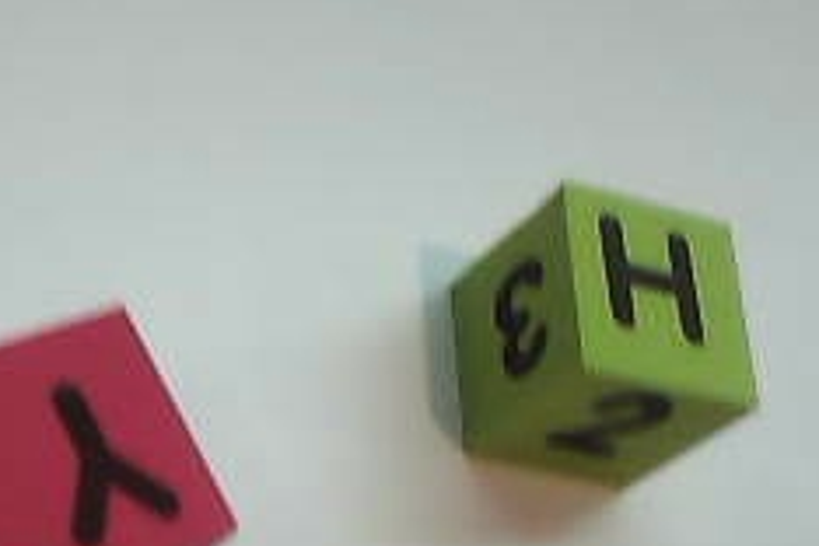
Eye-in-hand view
Going by the image alone, is the lime green block located at (600, 320) on the right or the left of the red block located at (26, 488)?
right

Quick one: the lime green block located at (600, 320) narrower than 0.1 meters?
yes

Considering only the vertical axis of the image, is the red block located at (26, 488) down or up from the lime green block located at (600, 320)?
down

